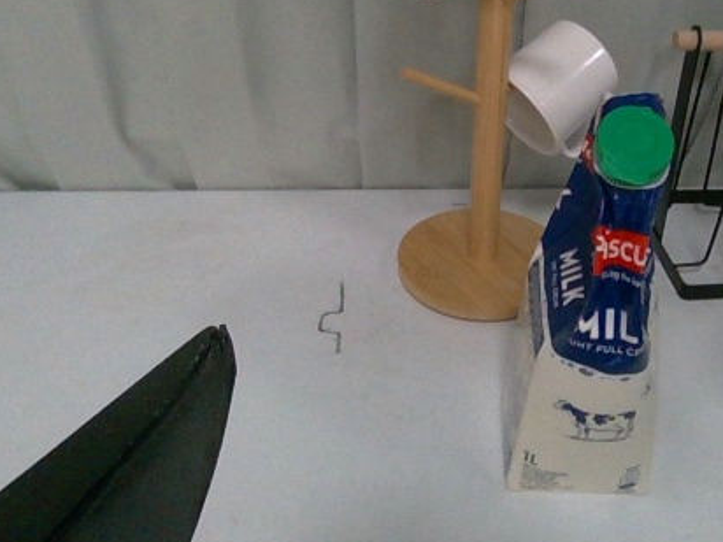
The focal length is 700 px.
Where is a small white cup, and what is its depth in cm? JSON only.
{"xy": [562, 74], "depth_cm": 45.0}
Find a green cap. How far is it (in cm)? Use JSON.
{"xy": [632, 149], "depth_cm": 26.6}
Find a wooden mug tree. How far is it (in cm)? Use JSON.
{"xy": [462, 258], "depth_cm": 51.6}
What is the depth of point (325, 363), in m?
0.444
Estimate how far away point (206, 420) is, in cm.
9.0
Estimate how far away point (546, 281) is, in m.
0.341
